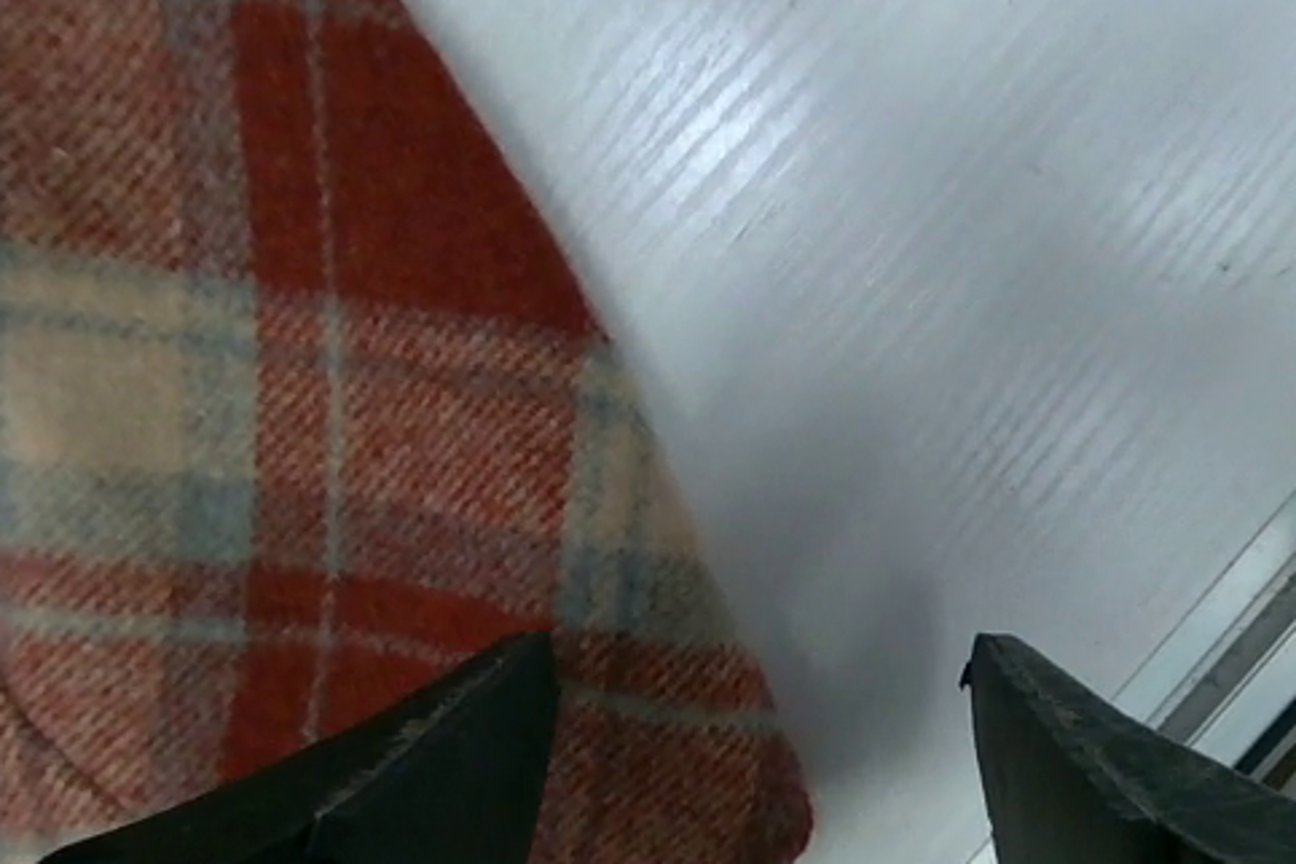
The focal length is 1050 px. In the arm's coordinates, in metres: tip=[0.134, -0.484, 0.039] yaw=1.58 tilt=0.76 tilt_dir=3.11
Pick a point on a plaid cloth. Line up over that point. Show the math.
Plaid cloth: pixel (291, 427)
Spot straight below the gripper: (760, 632)
Error right in the image: about -0.070 m
Error up in the image: about 0.032 m
Image right, in the arm's axes = (cos(yaw), sin(yaw)) = (cos(1.58), sin(1.58)) = (-0.009, 1.000)
Image up, in the arm's axes = (-sin(yaw), cos(yaw)) = (-1.000, -0.009)
Move = error right * image right + error up * image up = -0.070 * (-0.009, 1.000) + 0.032 * (-1.000, -0.009) = (-0.031, -0.070) m
Target = tip + move = (0.134, -0.484) + (-0.031, -0.070) = (0.103, -0.554) m
Length of the move = sqrt((-0.031)^2 + (-0.070)^2) = 0.077 m
Lined up to begin with (within 0.02 m)? 0.077 >= 0.02, so no
